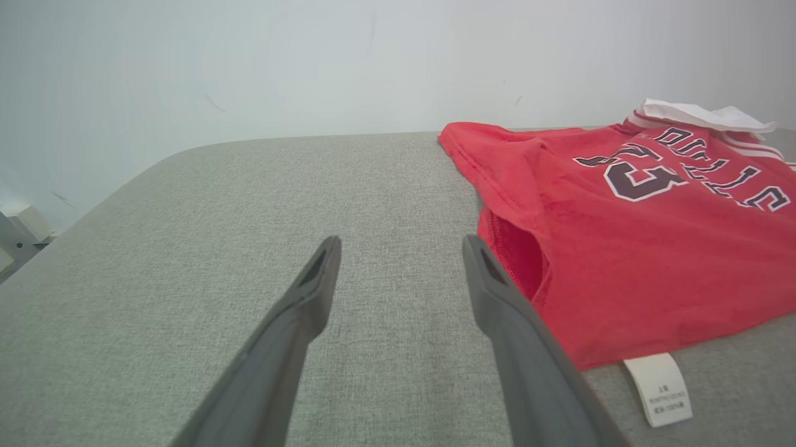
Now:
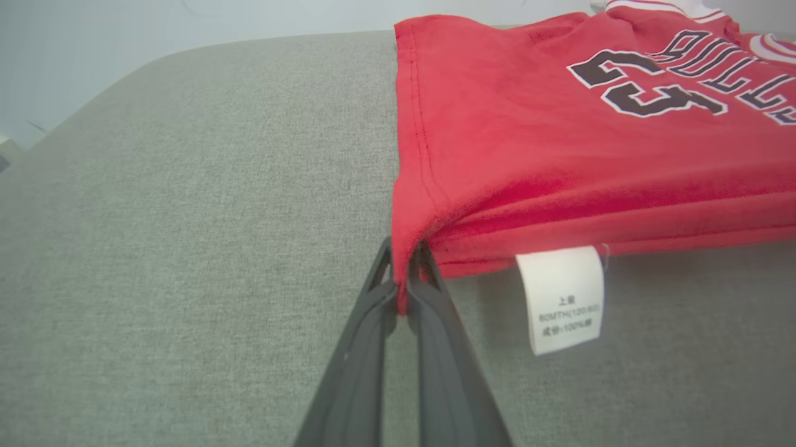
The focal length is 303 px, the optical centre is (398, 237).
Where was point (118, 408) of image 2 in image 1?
out of view
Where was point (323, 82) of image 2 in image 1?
[325, 204]
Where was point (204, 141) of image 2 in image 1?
[207, 268]
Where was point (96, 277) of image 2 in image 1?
[89, 423]
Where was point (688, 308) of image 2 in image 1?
out of view
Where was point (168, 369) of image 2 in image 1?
out of view
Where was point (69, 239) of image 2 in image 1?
[68, 375]
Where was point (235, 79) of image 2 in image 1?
[244, 194]
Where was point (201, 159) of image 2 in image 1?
[202, 290]
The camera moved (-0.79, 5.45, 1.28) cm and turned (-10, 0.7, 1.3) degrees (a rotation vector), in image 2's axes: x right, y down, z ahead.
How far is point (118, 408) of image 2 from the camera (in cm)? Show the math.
In image 1: out of view, so can't triangulate
Estimated depth ≈ 11.6 cm
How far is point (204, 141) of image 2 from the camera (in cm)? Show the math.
In image 1: (207, 268)
Lens distortion: small
Without the rotation = (207, 268) rotated by (10, -0.7, -1.3) degrees = (203, 219)
Shift in y = 219 - 141 = 78 px
Pixels from centre = 219 - 237 = -18 px
Depth = (focal length * move down - pixels from centre * move ahead) / shift = (303 * 5.45 - (-18) * 1.28) / 78 = (1651.35 - (-23.04)) / 78 = 1674.39 / 78 = 21.5 cm
